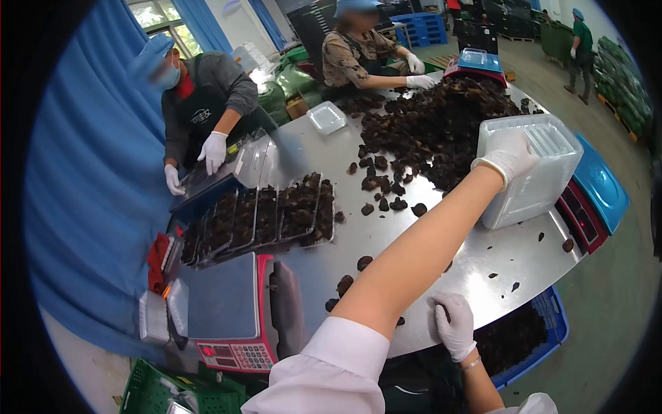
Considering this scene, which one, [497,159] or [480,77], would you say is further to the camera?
[480,77]

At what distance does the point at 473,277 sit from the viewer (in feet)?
1.252

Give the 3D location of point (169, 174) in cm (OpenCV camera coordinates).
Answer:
(-81.6, -16.6, 71.2)

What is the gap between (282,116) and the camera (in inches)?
81.73

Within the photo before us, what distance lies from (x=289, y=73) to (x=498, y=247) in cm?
297.8

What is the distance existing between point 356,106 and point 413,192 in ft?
1.786

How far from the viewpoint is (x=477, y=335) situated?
2.741 ft

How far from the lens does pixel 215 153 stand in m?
0.684

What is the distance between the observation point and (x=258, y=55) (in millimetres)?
2443

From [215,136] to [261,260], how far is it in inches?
20.98

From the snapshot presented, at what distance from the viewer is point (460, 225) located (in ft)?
0.658

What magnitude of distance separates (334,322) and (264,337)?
0.329 meters

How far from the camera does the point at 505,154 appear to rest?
20.8cm

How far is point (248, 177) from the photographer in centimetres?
76.8

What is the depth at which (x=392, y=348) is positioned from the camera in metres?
0.365

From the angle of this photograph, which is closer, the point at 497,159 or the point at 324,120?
the point at 497,159

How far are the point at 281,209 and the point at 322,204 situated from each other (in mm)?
136

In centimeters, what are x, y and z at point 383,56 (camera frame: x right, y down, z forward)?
(21.2, -88.7, 96.9)

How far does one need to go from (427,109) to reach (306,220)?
508 mm

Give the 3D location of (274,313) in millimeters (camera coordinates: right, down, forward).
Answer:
(-188, 272, 488)
